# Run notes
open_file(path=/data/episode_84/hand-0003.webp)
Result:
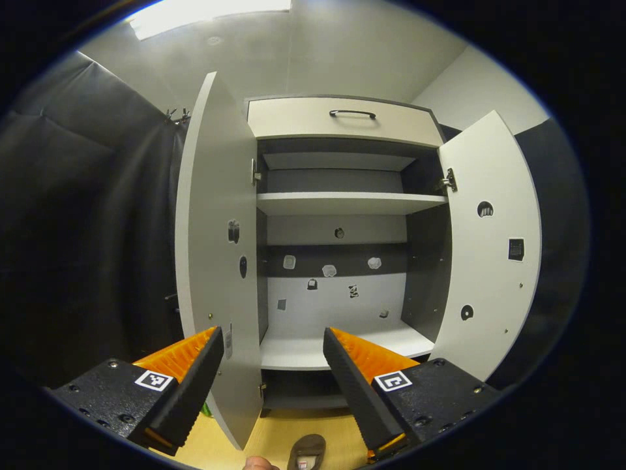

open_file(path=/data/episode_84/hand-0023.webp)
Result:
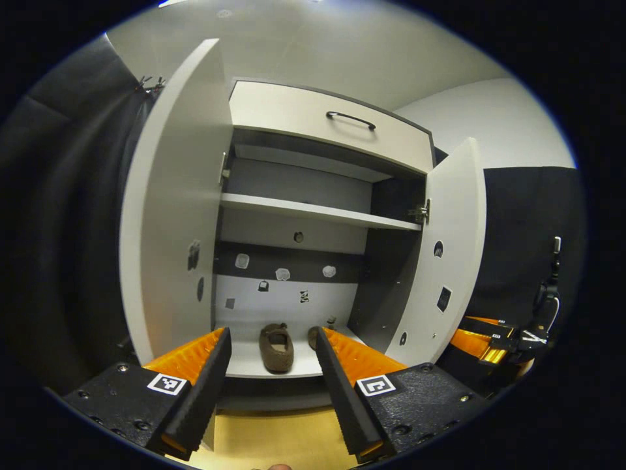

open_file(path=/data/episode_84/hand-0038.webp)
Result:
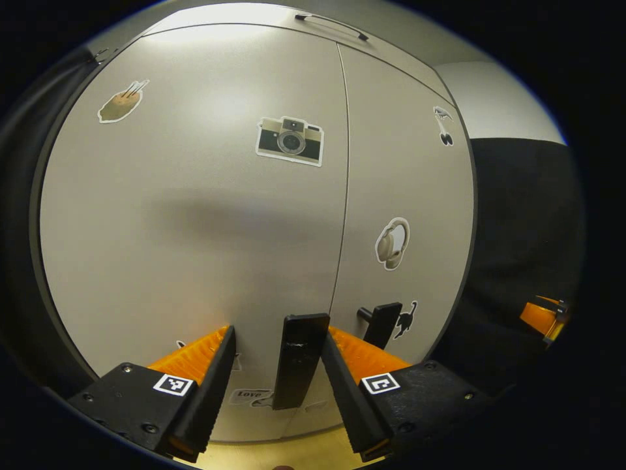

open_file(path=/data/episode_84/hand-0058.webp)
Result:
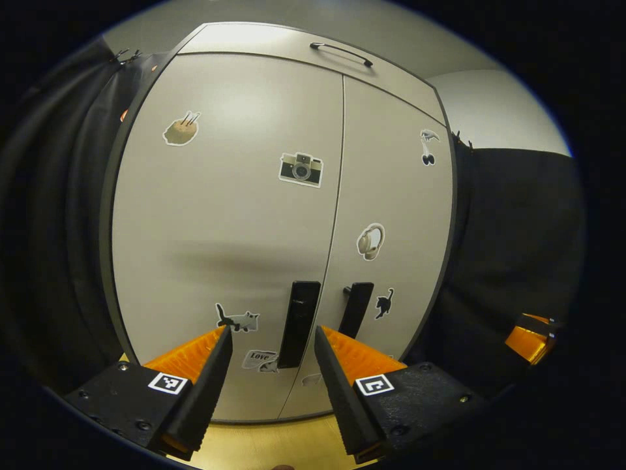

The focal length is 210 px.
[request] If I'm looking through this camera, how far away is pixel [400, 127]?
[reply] Approximately 10.3 in.
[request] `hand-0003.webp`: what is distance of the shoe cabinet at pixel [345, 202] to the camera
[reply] I'd say 18.2 in.
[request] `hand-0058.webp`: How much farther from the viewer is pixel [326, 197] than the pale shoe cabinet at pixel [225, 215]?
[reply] The gap is 1.4 in.
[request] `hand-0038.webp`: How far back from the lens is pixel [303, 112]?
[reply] Maybe 5.2 in.
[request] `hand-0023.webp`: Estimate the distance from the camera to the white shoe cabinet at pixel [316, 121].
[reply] About 14.3 in.
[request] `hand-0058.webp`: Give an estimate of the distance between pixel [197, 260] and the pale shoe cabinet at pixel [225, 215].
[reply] It comes to 2.5 in.
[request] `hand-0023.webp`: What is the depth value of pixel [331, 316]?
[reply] Its depth is about 27.9 in.
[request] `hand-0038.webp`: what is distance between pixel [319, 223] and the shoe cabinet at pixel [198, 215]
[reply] Estimated: 3.3 in.
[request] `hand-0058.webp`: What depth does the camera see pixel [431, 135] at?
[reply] 11.4 in from the camera.
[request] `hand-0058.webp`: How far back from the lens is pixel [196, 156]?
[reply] Pixel [196, 156] sits about 6.9 in away.
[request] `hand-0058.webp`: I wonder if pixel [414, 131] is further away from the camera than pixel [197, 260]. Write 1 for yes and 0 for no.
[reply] 1
